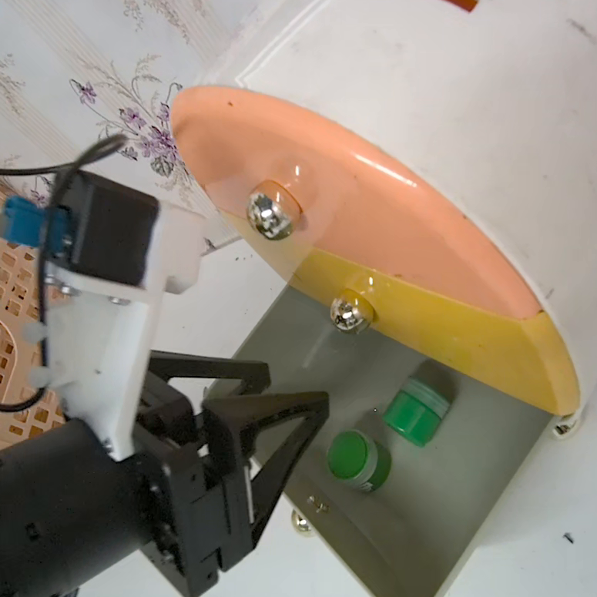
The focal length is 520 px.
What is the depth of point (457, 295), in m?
0.195
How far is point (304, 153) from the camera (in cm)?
17.4
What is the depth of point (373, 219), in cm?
18.3
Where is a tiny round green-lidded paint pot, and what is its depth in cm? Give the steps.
Pixel: (357, 457)
Endpoints: (331, 444), (386, 478)
Span in the image = sqrt((386 - 331)^2 + (478 - 444)^2) = 65 px
True span ≈ 4.4 cm
Distance = focal length * true span / span in the image = 520 * 4.4 / 65 = 35.2 cm
